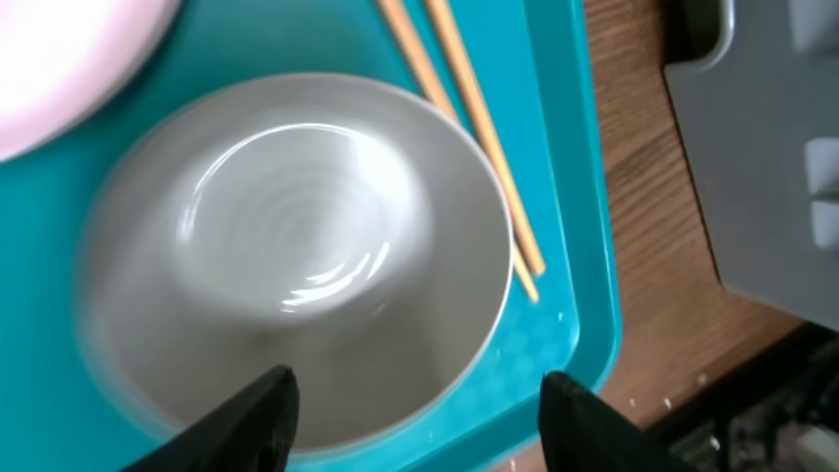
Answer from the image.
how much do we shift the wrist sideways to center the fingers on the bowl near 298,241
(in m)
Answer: 0.045 m left.
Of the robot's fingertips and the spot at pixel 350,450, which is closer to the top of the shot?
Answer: The robot's fingertips.
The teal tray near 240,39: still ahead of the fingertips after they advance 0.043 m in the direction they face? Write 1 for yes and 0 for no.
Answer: 1
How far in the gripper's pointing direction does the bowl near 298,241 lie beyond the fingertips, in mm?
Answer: Around 70 mm.
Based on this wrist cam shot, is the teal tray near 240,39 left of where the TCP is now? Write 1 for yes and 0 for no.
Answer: 1
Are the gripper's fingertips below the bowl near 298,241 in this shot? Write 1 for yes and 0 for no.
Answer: 1.
